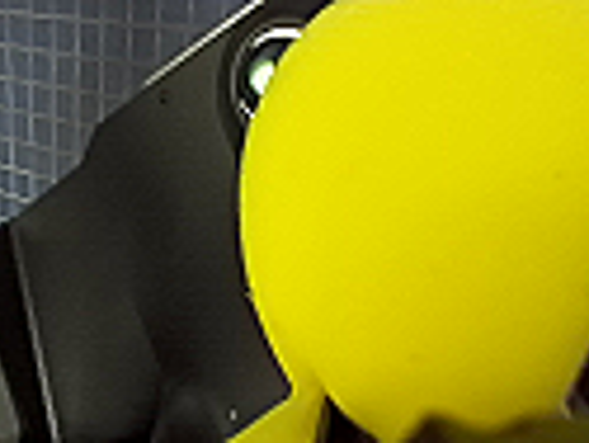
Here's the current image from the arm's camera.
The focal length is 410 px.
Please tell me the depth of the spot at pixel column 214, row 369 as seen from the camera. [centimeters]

approx. 28.1 cm

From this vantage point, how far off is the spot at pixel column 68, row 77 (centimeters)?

approx. 67.3 cm

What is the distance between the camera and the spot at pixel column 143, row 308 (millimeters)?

approx. 306 mm

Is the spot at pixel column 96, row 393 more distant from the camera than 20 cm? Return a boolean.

true

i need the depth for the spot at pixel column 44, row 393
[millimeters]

approx. 400 mm

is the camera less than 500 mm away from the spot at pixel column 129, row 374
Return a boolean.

true

